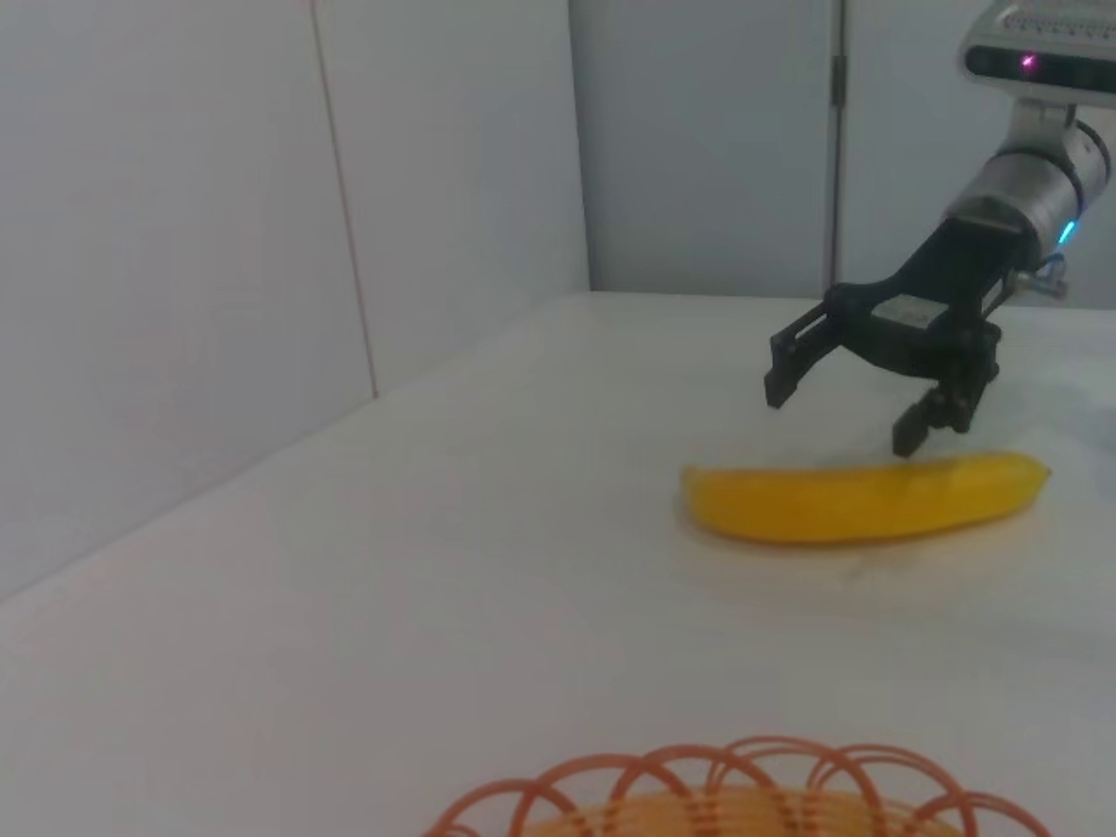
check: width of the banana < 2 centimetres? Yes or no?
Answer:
No.
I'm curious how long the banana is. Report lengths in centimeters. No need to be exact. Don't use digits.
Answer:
Eighteen centimetres.
